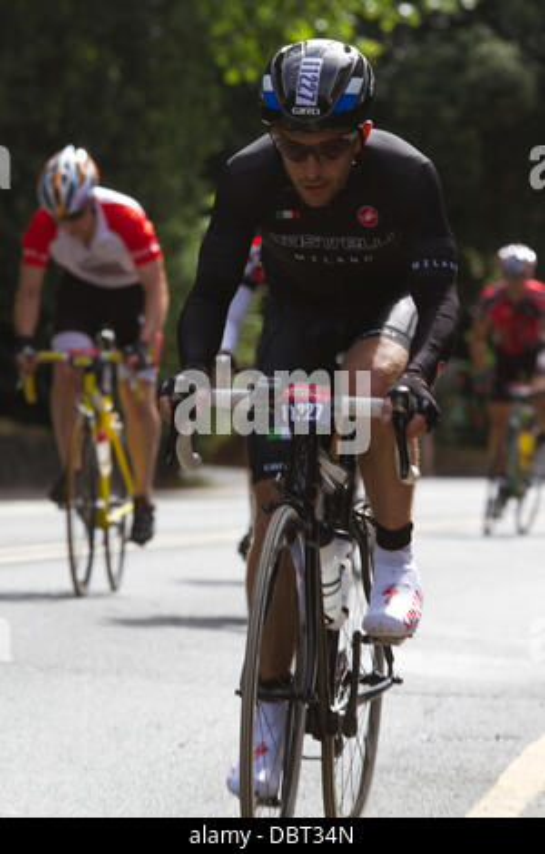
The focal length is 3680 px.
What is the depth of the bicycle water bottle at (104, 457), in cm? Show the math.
Opposite edges: (101, 432), (105, 476)
True size ≈ 22.6 cm
Apparent size = √((105 - 101)² + (476 - 432)²) = 44 px
Distance = focal length · true size / apparent size = 3680 · 22.6 / 44 = 1890.2 cm
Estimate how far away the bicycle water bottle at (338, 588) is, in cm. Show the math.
Opposite edges: (337, 537), (332, 629)
True size ≈ 22.2 cm
Apparent size = √((337 - 332)² + (629 - 537)²) = 92 px
Distance = focal length · true size / apparent size = 3680 · 22.2 / 92 = 888.0 cm
